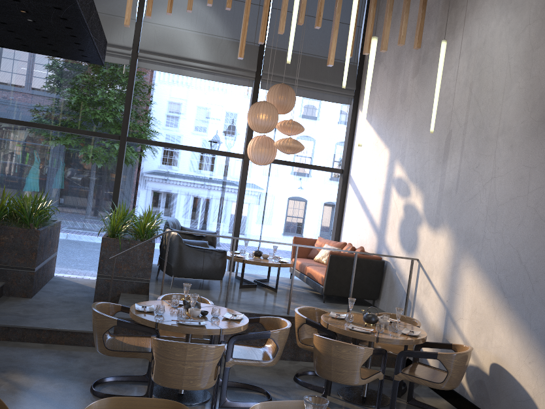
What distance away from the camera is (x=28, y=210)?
770cm

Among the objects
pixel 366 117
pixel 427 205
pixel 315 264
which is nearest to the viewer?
pixel 427 205

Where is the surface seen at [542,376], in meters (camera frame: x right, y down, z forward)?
(2.28, 1.45, 4.84)

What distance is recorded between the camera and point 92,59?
1.88 meters

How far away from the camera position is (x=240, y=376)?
616 centimetres

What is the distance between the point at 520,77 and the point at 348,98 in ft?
15.8

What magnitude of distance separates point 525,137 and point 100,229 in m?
5.35

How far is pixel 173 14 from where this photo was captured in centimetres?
966

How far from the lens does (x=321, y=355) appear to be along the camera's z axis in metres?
5.17

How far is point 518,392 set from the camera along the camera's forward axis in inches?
201

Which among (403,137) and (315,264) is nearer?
(403,137)

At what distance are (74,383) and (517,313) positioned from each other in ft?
13.5

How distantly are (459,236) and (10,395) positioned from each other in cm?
470

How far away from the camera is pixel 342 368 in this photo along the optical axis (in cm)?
507

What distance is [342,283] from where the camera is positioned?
812 cm

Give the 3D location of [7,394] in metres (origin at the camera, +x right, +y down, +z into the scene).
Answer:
(-2.20, 1.59, 4.89)

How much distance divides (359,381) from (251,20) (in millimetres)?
6832

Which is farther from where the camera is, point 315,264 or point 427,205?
point 315,264

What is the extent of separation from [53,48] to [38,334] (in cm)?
532

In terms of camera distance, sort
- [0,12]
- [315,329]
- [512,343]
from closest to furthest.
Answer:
[0,12] < [512,343] < [315,329]

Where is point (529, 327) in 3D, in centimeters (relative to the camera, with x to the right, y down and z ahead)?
(228, 109, 508)

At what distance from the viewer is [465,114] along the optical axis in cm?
663
